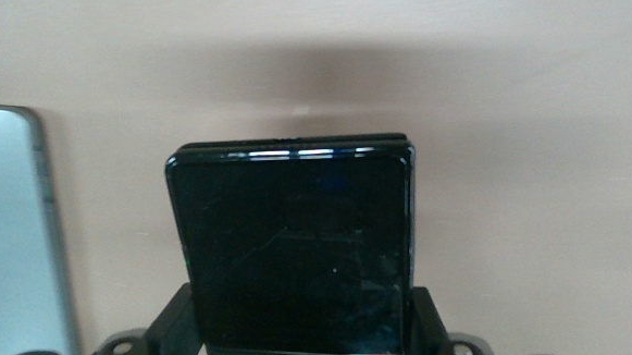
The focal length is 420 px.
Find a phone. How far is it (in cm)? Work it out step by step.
Location: (296, 229)
Endpoints: (188, 271), (411, 271)
Size in the image = 411 - 188 = 223 px
Physical size ~ 7.1 cm
Depth = focal length * physical size / size in the image = 420 * 7.1 / 223 = 13.4 cm
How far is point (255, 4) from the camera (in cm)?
20.1
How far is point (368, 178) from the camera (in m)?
0.119
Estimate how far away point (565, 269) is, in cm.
23.5
